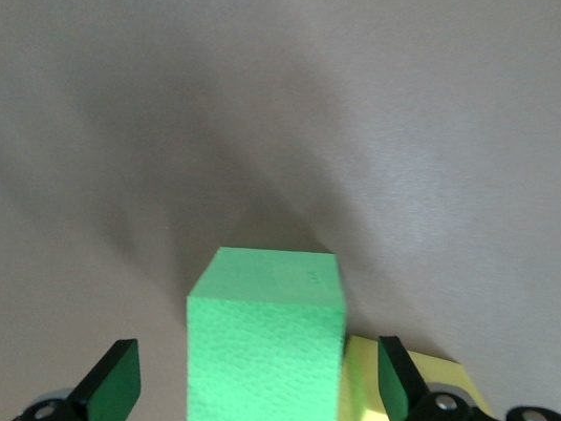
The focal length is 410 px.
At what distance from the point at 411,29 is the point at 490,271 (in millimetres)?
126

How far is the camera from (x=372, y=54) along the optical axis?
187mm

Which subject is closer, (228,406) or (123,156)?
(228,406)

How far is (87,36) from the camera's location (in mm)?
193

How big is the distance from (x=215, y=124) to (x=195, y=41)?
4.0cm

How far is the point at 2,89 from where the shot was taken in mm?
201

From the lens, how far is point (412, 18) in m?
0.183

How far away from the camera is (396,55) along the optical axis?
187 mm

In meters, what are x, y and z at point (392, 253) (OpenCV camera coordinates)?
(0.057, 0.022, 0.207)

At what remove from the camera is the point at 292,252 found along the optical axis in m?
0.208

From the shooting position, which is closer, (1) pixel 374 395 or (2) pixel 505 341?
(1) pixel 374 395

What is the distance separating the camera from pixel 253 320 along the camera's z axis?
0.158 m

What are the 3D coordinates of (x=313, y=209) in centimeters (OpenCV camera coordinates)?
(1.6, -0.1, 20.5)

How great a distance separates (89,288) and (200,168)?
0.298ft

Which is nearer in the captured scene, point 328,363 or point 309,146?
point 328,363

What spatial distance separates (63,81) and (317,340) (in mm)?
171

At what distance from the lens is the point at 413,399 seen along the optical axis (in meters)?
0.113

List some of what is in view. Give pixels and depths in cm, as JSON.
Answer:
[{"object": "green block", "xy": [267, 353], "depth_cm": 16.0}]
